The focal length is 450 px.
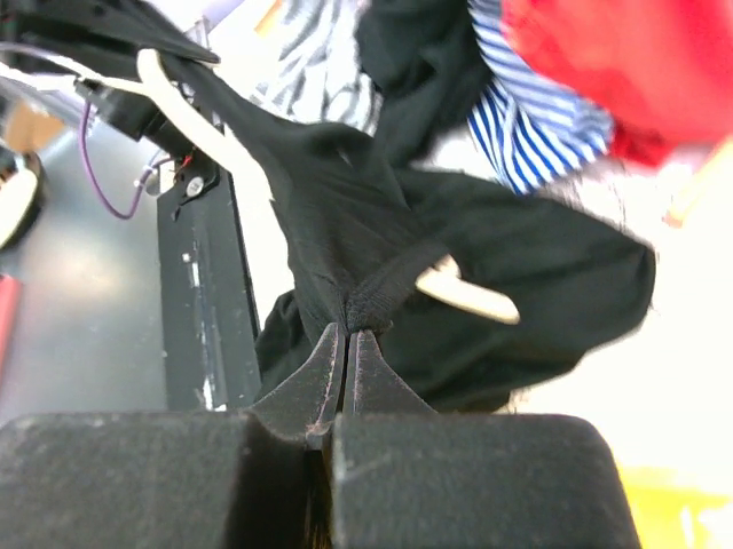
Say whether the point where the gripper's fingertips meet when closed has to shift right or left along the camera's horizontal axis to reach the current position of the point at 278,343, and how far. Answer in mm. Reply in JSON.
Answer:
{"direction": "left", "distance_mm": 75}

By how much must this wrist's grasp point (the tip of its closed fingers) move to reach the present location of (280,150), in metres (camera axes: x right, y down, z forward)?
(-0.041, -0.086, 0.085)

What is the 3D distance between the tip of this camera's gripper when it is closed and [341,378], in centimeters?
5.1

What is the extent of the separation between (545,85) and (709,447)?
248 millimetres

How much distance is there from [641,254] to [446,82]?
18.8 centimetres

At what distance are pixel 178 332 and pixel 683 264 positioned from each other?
48.1cm

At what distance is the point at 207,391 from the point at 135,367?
12.8 centimetres

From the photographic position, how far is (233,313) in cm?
47.9

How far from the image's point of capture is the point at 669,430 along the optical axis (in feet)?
0.877

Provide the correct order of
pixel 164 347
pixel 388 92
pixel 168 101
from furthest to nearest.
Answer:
1. pixel 164 347
2. pixel 388 92
3. pixel 168 101

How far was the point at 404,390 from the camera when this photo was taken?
90mm

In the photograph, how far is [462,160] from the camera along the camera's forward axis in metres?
0.406

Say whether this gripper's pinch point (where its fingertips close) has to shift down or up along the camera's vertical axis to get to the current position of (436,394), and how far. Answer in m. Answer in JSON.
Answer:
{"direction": "down", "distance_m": 0.061}

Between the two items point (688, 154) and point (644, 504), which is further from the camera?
point (688, 154)

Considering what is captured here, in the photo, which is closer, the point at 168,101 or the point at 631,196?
the point at 168,101

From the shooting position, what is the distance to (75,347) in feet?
1.954

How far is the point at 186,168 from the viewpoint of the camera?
616mm

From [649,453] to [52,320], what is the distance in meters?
0.738

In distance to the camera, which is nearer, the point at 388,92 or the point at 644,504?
the point at 644,504

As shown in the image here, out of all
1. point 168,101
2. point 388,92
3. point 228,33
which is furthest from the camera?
point 228,33

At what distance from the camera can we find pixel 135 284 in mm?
581

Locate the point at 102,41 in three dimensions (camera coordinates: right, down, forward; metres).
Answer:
(-0.187, -0.165, 0.311)

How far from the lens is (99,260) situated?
25.42 inches

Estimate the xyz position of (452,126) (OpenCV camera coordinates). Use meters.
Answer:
(0.078, -0.141, 0.419)

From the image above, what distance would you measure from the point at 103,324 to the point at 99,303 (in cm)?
3.8

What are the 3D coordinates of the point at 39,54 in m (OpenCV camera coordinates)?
(-0.215, -0.145, 0.290)

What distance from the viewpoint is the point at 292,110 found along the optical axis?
48.9cm
